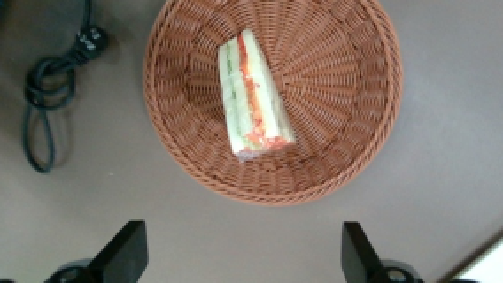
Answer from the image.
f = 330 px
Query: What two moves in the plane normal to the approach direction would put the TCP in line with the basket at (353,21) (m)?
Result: 0.108 m to the right, 0.126 m up.
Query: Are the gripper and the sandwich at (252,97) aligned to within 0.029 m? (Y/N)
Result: N.
